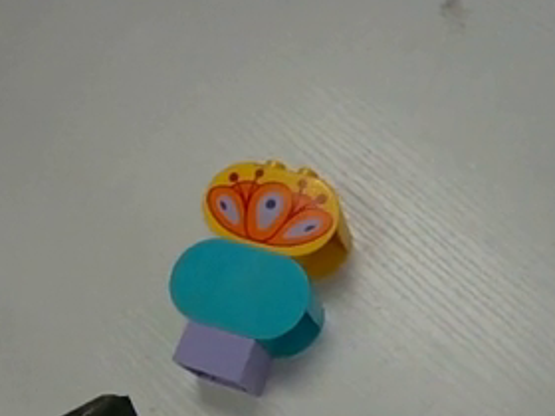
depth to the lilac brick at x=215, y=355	32 centimetres
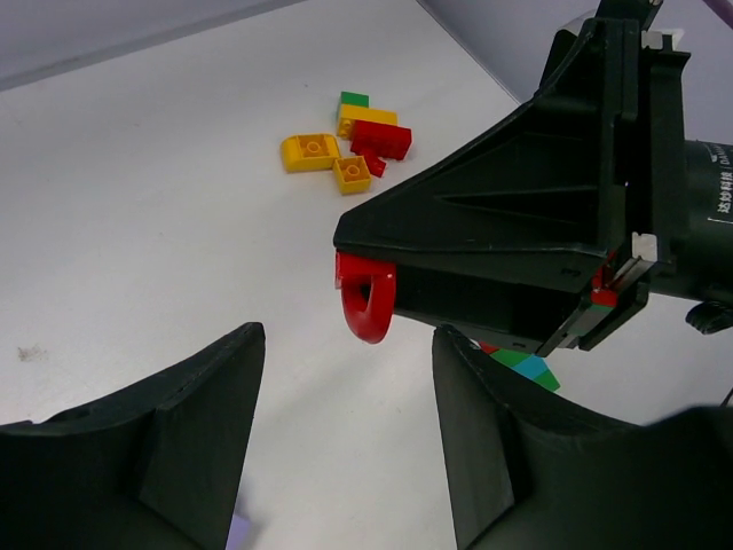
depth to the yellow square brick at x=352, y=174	46 centimetres
